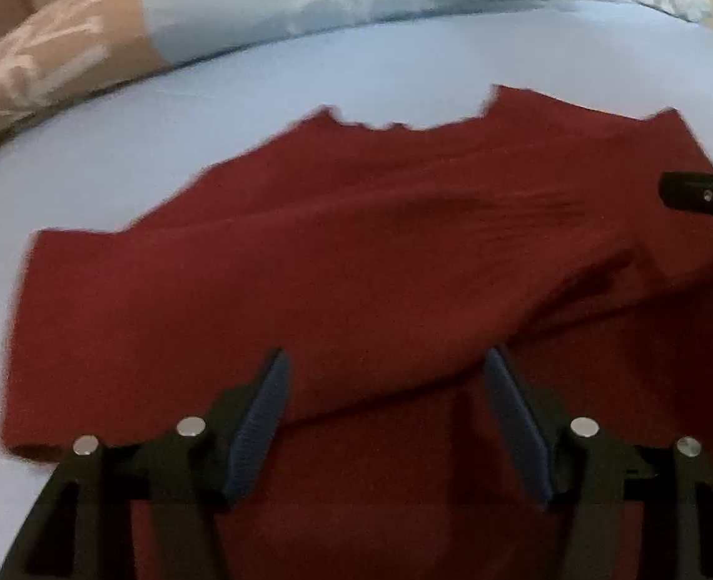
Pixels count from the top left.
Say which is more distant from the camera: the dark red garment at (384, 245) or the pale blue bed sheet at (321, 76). The pale blue bed sheet.
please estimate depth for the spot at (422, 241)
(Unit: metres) 0.174 meters.
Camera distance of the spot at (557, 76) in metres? 0.310 meters.
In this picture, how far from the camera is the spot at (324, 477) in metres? 0.130 meters.
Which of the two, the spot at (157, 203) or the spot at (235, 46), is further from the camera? The spot at (235, 46).
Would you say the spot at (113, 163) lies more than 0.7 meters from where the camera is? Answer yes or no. No.
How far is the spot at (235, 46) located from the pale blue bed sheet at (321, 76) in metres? 0.202 meters.
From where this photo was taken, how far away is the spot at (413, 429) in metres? 0.138 meters.
